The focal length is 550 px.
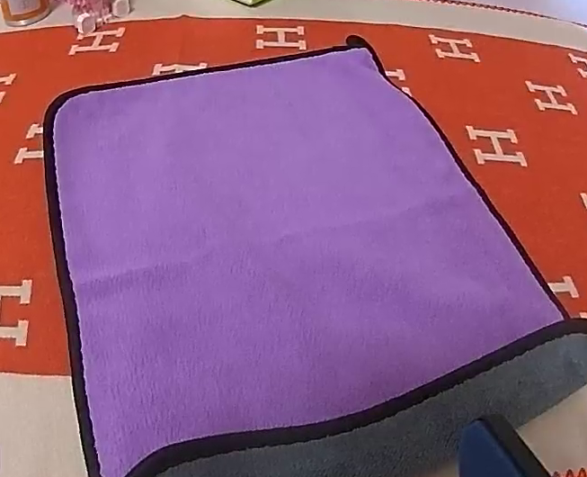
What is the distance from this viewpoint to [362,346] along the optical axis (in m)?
0.294

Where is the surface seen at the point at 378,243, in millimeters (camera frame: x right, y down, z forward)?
(53, 3, 341)

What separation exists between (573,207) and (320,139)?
0.202 m

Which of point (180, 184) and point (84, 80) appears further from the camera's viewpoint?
point (84, 80)

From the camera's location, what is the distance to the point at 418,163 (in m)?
0.390

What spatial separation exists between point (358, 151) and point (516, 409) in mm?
209

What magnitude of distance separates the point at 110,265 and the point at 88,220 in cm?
4.0

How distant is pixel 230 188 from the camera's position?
1.170 feet

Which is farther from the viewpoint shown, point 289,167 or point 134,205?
point 289,167

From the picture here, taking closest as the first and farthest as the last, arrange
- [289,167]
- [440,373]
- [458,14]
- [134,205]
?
[440,373]
[134,205]
[289,167]
[458,14]

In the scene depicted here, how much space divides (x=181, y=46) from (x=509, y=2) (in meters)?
0.419

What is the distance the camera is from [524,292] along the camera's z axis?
328 millimetres

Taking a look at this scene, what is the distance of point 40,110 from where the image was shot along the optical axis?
0.407 m

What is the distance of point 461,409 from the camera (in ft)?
0.850

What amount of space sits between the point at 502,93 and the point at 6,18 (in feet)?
1.632

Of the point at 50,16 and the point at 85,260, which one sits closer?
the point at 85,260

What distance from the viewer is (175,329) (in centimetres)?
28.9

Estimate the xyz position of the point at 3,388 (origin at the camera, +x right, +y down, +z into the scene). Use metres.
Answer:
(-0.154, 0.080, 0.259)

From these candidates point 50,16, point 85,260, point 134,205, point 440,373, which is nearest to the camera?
point 440,373

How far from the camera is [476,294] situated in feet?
1.062

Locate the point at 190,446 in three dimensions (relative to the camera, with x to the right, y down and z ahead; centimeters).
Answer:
(-4.2, 8.8, 21.8)

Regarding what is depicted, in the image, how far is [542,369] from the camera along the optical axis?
0.895 ft

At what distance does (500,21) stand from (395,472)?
0.525m
